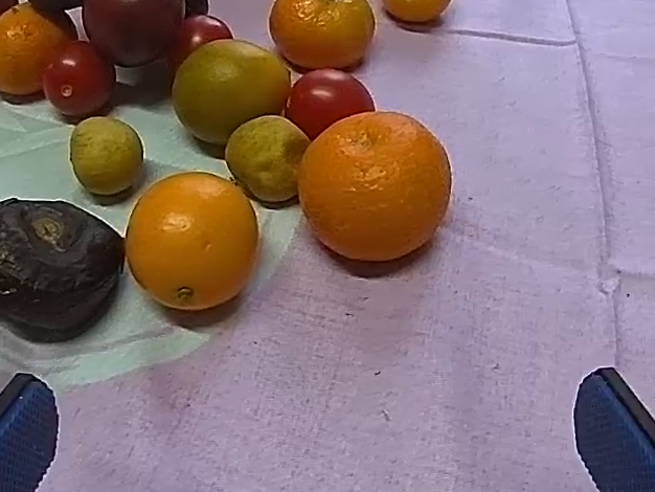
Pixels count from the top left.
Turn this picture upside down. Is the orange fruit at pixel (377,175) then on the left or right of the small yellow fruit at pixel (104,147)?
left

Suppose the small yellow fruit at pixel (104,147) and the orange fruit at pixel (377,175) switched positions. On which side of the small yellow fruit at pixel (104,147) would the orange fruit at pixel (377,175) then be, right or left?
left

